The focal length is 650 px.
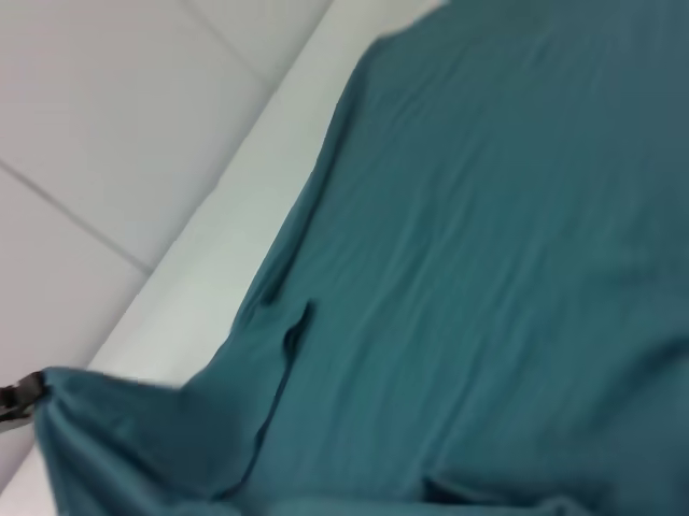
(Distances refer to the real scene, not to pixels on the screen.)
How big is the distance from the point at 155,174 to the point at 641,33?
2.483 feet

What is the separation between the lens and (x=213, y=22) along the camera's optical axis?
108.4cm

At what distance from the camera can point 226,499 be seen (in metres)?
0.450

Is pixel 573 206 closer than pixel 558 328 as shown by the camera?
No

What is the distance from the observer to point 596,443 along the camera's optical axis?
0.280 meters

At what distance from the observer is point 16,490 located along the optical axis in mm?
806

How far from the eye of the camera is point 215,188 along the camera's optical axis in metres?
1.073

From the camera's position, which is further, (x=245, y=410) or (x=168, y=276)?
(x=168, y=276)

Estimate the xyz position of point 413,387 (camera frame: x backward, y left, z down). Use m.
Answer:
(-0.381, -0.037, 0.074)

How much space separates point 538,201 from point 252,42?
2.783 ft

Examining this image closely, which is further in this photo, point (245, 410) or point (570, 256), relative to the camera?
point (245, 410)

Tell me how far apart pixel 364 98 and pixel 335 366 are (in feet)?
1.303

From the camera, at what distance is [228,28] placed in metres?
1.101

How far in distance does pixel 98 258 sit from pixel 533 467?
804 mm

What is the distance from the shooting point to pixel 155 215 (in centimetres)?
101.0

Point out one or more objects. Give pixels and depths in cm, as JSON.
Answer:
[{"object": "shirt", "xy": [486, 270], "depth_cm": 40.1}]

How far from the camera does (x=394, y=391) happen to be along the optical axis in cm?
39.1

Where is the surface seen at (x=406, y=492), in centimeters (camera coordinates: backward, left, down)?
(-33.7, -2.9, 11.9)
